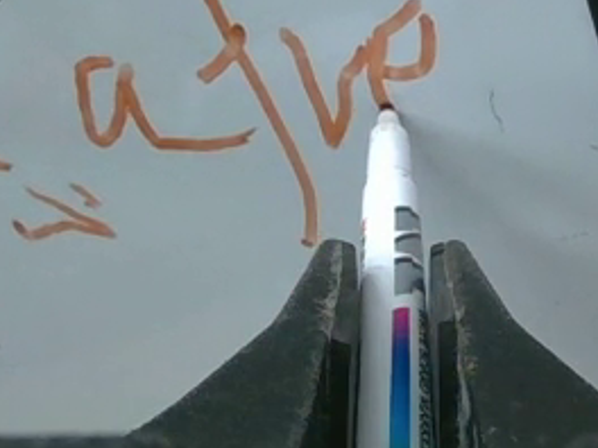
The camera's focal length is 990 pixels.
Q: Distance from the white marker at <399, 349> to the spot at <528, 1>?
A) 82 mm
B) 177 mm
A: A
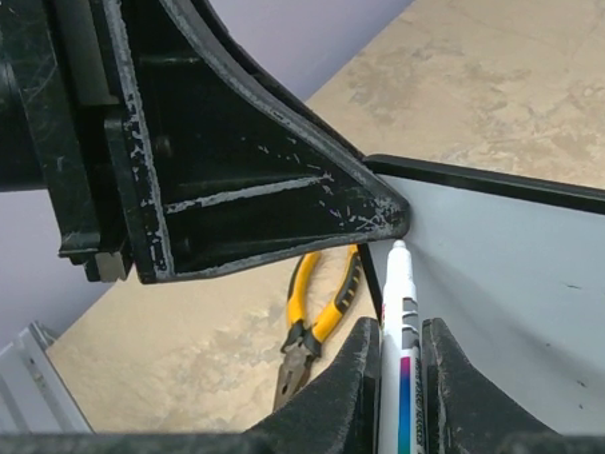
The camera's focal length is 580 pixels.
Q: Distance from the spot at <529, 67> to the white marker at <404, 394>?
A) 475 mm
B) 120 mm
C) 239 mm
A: A
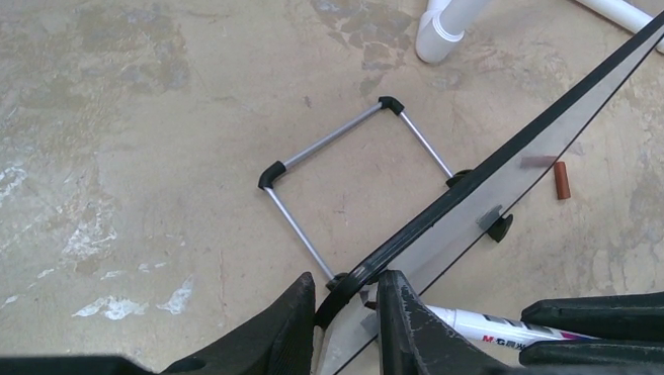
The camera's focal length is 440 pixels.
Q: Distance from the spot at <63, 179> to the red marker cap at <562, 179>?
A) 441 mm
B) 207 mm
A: A
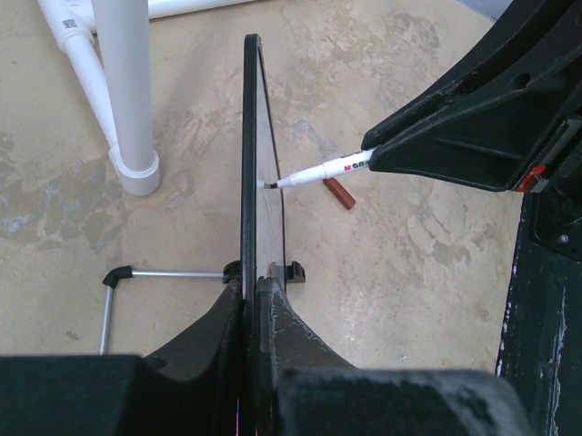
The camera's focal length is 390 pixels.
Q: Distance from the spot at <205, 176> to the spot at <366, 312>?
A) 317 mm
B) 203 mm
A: B
